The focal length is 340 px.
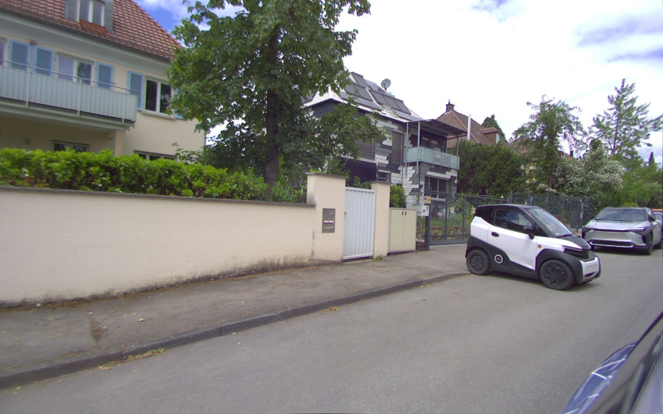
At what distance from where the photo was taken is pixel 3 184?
13.6ft

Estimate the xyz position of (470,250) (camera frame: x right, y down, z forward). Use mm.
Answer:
(3290, 1051, 7892)

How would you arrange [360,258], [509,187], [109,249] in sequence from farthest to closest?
1. [509,187]
2. [360,258]
3. [109,249]

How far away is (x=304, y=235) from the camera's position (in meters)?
7.13

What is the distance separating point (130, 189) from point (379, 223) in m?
5.55

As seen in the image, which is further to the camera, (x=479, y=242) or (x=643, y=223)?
(x=643, y=223)

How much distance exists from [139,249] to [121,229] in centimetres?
40

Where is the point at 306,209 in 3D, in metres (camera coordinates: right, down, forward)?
(-0.44, 0.13, 7.16)

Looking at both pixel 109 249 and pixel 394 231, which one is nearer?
pixel 109 249

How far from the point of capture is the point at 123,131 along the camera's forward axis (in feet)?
36.9

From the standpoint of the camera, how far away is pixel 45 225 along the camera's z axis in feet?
14.6

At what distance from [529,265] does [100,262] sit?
7.49 meters

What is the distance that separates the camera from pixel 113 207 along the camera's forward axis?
493 centimetres

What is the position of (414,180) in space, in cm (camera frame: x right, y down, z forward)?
(573, -146, 2258)

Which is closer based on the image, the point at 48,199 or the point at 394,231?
the point at 48,199

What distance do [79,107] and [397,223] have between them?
9903 mm

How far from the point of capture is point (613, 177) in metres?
20.9

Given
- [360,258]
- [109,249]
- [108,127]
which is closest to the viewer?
[109,249]

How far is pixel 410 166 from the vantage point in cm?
2285

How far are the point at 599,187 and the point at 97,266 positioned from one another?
25.9 meters

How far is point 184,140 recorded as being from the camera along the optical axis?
14381 mm

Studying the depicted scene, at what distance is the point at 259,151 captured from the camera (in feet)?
31.4

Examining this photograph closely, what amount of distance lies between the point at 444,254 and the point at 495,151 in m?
20.2
